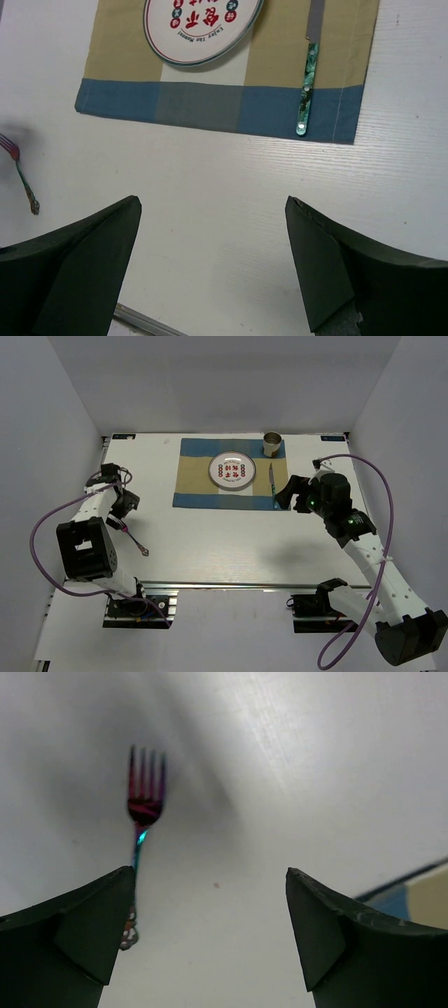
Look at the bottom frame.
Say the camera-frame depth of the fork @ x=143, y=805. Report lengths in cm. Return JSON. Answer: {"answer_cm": 20.4}
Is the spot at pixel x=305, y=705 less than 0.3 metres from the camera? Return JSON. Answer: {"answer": true}
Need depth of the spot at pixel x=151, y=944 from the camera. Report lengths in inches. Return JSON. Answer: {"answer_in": 10.9}
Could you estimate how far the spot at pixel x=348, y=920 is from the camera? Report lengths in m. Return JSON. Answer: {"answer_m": 0.077}
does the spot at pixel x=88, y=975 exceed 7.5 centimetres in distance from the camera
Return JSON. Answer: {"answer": true}
